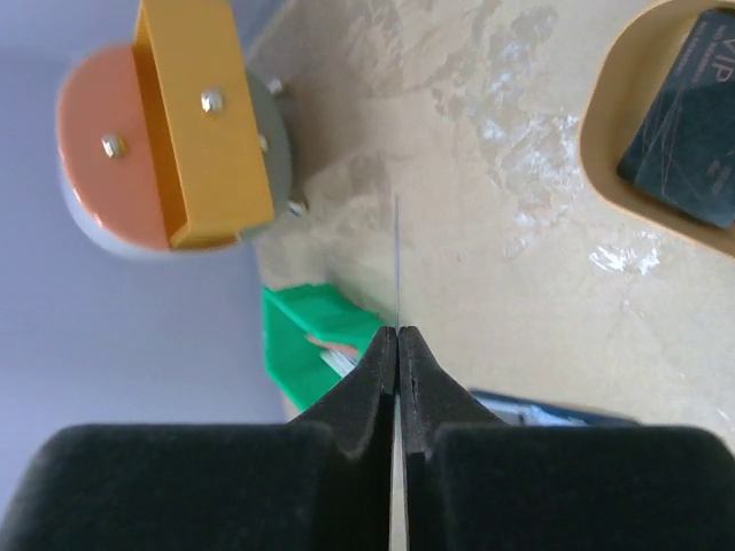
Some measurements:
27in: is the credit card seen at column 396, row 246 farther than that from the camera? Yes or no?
no

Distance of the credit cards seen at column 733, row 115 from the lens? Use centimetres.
21.6cm

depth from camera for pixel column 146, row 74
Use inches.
21.1in

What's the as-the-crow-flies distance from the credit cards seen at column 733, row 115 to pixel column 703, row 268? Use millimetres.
84mm

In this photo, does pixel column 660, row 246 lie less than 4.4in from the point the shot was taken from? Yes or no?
no

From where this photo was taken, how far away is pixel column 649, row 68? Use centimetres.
24.9cm

